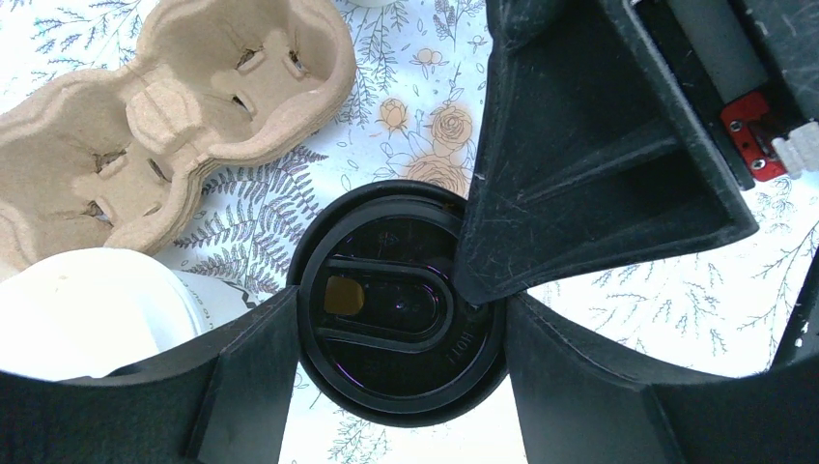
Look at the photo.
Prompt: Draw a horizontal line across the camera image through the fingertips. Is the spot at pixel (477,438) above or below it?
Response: below

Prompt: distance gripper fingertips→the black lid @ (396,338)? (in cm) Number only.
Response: 1.9

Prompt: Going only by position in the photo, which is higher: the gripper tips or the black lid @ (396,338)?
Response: the gripper tips

